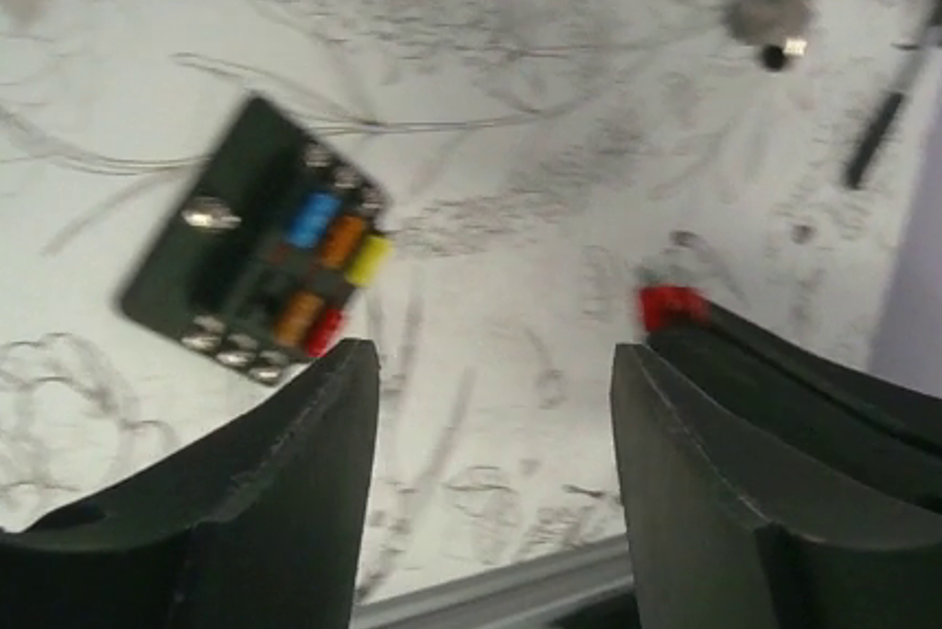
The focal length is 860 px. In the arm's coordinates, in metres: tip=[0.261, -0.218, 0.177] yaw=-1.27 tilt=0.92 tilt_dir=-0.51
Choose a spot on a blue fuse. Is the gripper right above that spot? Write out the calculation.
Blue fuse: at (314, 218)
Spot straight below the gripper: (110, 195)
Gap right in the image ≈ 0.054 m
Gap up in the image ≈ -0.012 m
Image right, in the arm's axes = (cos(yaw), sin(yaw)) = (cos(-1.27), sin(-1.27)) = (0.296, -0.955)
Image up, in the arm's axes = (-sin(yaw), cos(yaw)) = (0.955, 0.296)
Move = gap right × image right + gap up × image up = 0.054 × (0.296, -0.955) + (-0.012) × (0.955, 0.296) = (0.005, -0.055) m
New position = tip + move = (0.261, -0.218) + (0.005, -0.055) = (0.266, -0.273) m
Distance to move = √(0.005² + (-0.055)²) = 0.055 m
Lined up (within 0.02 m)? 0.055 ≥ 0.02, so no
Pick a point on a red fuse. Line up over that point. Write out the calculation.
Red fuse: at (329, 318)
Spot straight below the gripper: (110, 195)
Gap right in the image ≈ 0.060 m
Gap up in the image ≈ -0.050 m
Image right, in the arm's axes = (cos(yaw), sin(yaw)) = (cos(-1.27), sin(-1.27)) = (0.296, -0.955)
Image up, in the arm's axes = (-sin(yaw), cos(yaw)) = (0.955, 0.296)
Move = gap right × image right + gap up × image up = 0.060 × (0.296, -0.955) + (-0.050) × (0.955, 0.296) = (-0.030, -0.072) m
New position = tip + move = (0.261, -0.218) + (-0.030, -0.072) = (0.231, -0.290) m
Distance to move = √((-0.030)² + (-0.072)²) = 0.078 m
Lined up to begin with (within 0.02 m)? 0.078 ≥ 0.02, so no
